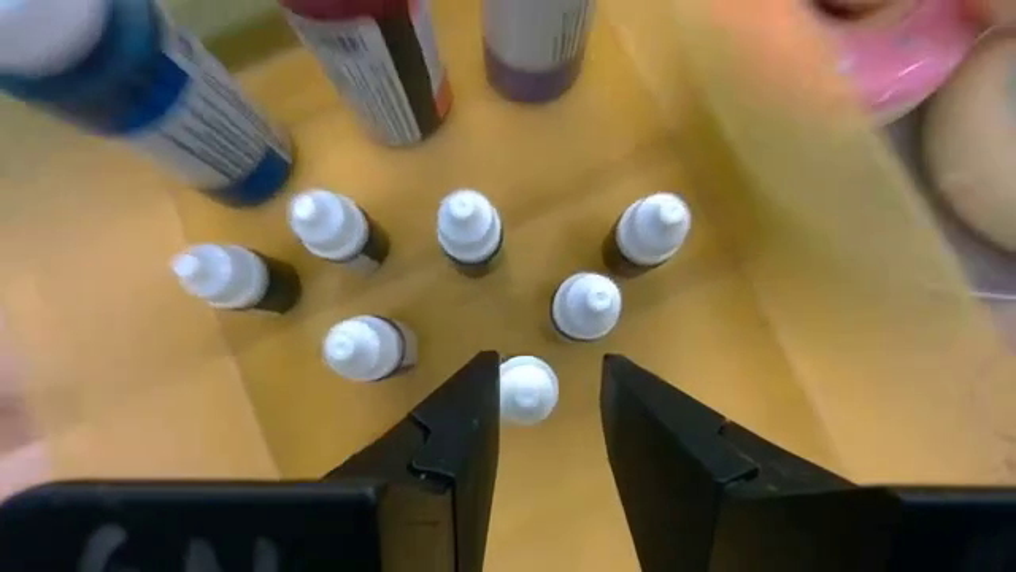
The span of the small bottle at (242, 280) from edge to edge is 1.7 cm.
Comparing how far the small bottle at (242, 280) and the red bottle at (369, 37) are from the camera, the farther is the small bottle.
